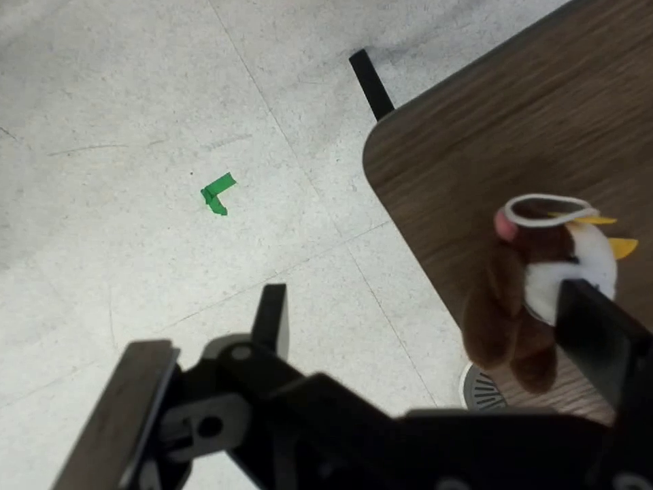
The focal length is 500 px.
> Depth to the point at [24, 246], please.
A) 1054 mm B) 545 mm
A
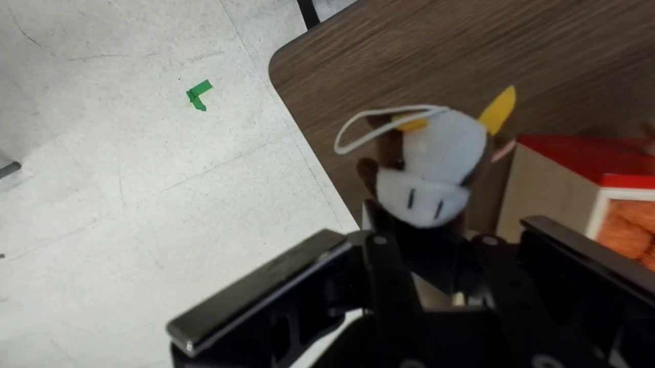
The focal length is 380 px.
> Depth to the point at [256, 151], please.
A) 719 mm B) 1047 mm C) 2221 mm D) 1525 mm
B
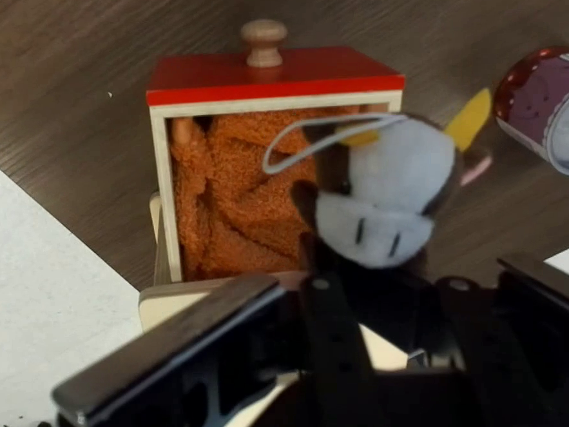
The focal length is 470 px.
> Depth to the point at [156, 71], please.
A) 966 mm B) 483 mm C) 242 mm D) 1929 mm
C
